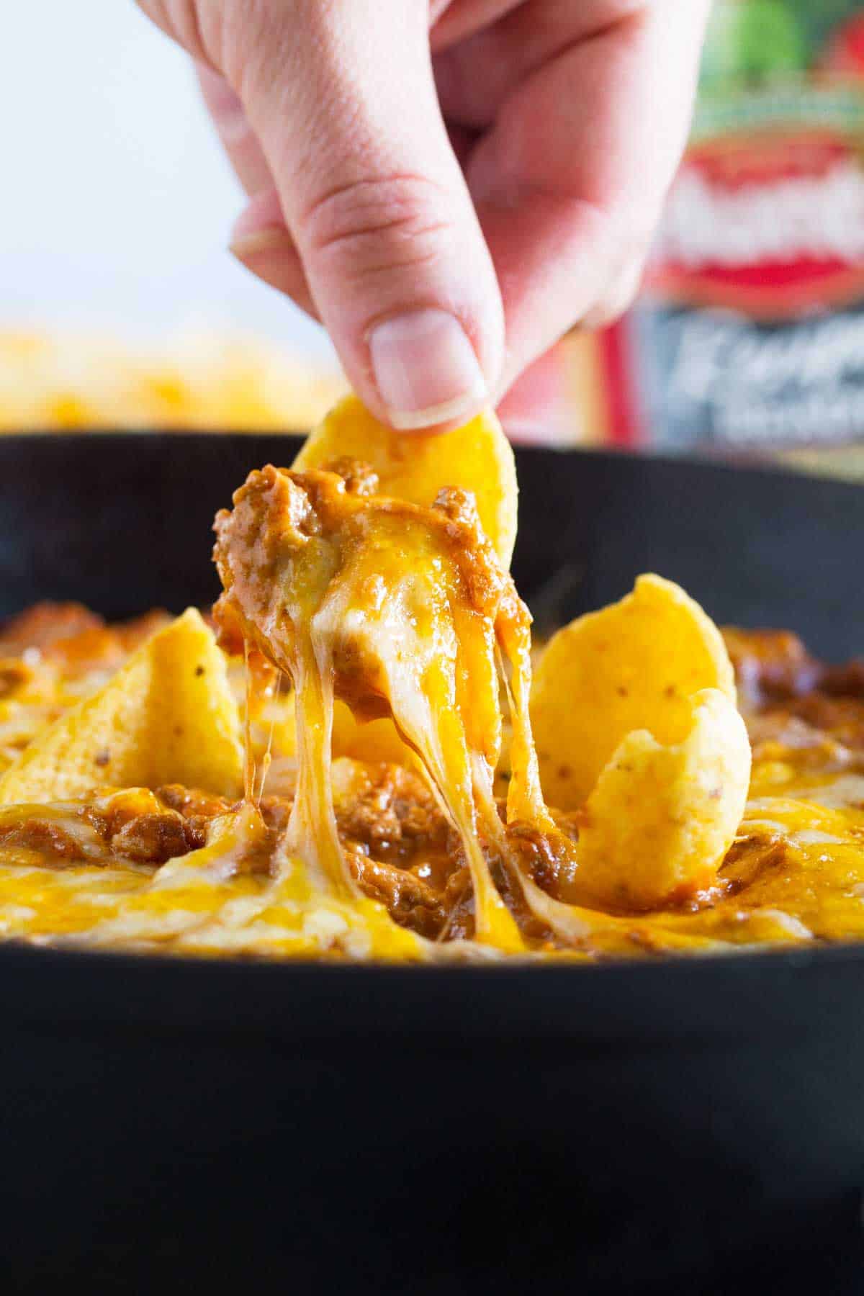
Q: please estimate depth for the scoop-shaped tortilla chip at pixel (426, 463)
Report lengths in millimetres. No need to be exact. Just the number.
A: 282
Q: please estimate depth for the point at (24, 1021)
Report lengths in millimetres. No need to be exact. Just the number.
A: 208
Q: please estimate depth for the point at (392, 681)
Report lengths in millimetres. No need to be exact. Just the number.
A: 244
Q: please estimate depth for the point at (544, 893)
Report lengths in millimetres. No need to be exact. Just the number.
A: 245
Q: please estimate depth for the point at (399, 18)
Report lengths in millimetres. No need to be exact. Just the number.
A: 268
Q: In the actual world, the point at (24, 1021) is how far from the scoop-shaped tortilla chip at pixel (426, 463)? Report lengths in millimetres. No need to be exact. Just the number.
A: 97
